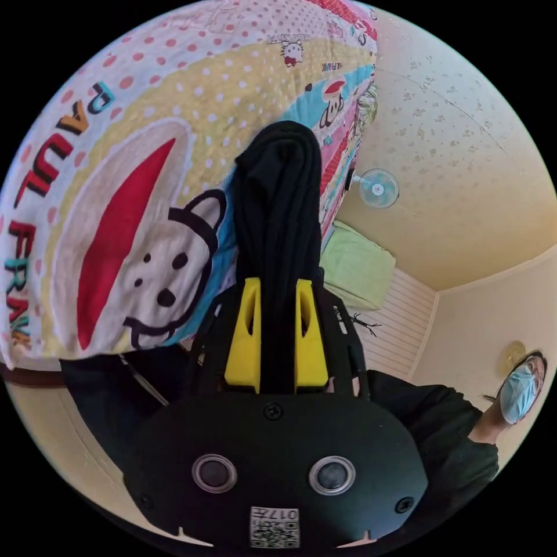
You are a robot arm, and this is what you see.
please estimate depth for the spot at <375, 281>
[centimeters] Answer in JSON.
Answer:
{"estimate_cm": 169.5}
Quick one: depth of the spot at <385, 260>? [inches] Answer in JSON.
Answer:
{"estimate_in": 67.8}
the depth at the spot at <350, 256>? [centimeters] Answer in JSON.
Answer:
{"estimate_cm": 168.5}
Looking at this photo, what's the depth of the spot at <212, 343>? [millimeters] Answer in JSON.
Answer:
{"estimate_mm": 73}
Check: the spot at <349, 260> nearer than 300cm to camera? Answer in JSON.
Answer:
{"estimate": true}
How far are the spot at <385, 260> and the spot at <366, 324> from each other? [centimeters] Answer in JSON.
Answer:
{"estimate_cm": 81.9}
